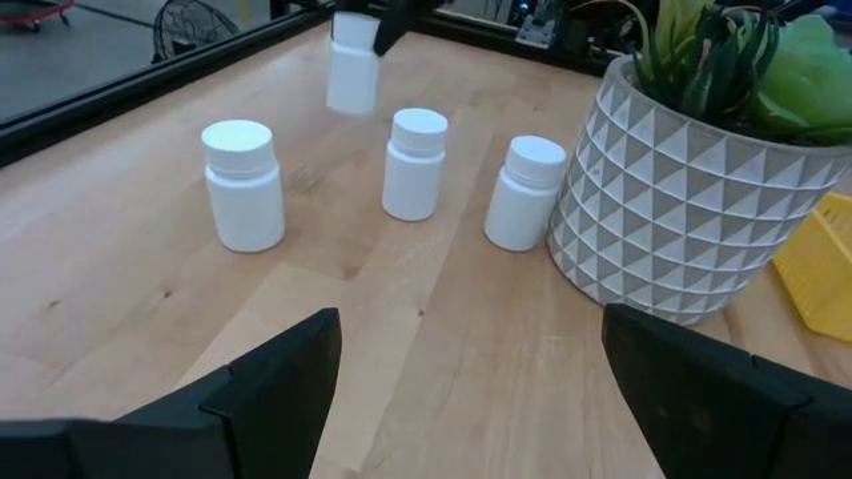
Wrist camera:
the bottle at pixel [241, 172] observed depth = 22.8 cm
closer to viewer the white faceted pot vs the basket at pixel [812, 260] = the white faceted pot
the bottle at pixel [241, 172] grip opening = 3.8 cm
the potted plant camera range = 19.7 cm
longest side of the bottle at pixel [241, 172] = 7.7 cm
